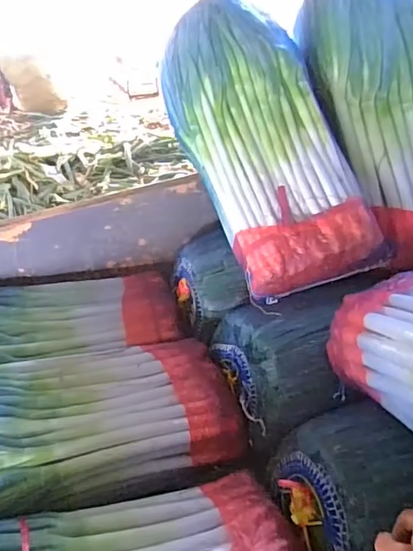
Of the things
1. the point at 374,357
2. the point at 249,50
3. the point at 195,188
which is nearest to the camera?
the point at 374,357

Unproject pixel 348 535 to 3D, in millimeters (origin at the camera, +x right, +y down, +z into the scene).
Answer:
(175, 321, 633)

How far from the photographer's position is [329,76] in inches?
41.58

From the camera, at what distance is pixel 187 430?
837 mm

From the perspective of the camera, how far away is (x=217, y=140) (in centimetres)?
97.0

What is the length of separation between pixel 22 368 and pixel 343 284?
24.30 inches

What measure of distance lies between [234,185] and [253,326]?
0.866ft

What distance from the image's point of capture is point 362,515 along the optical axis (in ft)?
2.05

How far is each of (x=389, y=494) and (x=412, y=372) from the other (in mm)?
152

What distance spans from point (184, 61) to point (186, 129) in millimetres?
147

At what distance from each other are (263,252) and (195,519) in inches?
17.30

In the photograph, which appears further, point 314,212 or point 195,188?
point 195,188

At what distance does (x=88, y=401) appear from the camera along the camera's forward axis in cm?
82.6

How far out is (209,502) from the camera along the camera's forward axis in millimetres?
759

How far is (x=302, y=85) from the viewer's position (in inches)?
38.35

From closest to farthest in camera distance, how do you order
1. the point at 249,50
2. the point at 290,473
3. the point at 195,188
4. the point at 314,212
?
the point at 290,473
the point at 314,212
the point at 249,50
the point at 195,188

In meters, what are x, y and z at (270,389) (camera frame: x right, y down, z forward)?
(0.104, 0.189, 0.842)

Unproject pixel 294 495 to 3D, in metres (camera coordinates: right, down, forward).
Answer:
(0.127, 0.322, 0.744)

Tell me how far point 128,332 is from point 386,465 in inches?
21.73

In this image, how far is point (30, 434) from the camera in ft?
2.48

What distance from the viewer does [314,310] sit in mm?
934

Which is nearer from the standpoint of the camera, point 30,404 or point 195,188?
point 30,404
